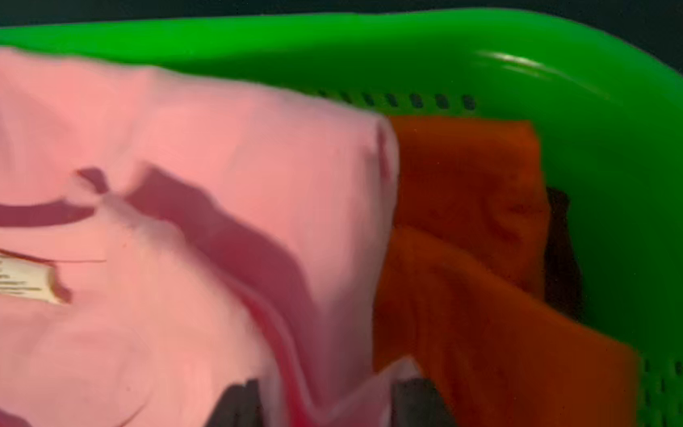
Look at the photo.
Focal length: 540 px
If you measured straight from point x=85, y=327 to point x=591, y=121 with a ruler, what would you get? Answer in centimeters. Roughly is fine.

17 centimeters

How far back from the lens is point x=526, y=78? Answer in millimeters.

140 millimeters

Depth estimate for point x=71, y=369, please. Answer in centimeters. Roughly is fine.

19 centimeters

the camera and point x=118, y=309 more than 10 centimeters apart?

yes

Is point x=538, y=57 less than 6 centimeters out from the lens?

no

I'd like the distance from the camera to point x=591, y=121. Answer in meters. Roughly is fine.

0.14 meters

